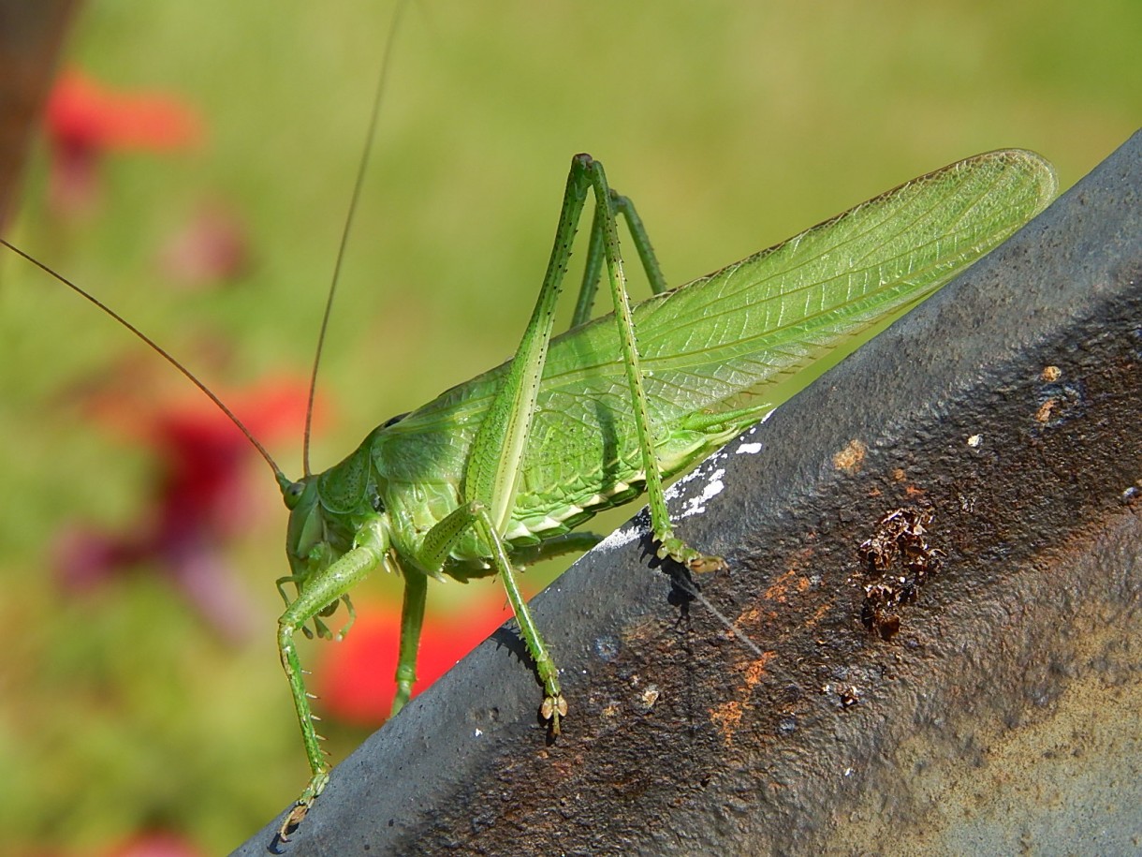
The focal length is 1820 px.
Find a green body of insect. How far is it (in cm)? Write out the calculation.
Location: (616, 401)
Edge pixels: (279, 624), (1032, 155)
Size in pixels = √((1032 - 279)² + (624 - 155)²) = 887 px
Actual size ≈ 5.3 cm
Distance = focal length · actual size / size in pixels = 1820 · 5.3 / 887 = 10.9 cm
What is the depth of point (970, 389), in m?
0.071
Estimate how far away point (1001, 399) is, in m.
0.070
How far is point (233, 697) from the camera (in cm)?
16.2
